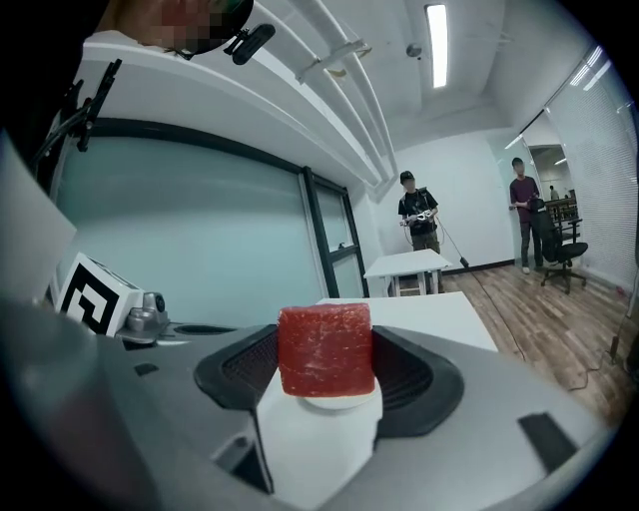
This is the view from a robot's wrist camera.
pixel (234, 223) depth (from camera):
2.5 feet.
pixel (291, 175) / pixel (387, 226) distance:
7.2 feet.
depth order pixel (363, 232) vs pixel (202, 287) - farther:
Pixel (363, 232).
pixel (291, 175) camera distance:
4.0 feet.
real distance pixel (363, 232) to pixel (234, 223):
5.5 feet.
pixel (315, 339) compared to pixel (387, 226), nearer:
Pixel (315, 339).
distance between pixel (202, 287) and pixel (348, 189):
6.6 feet.
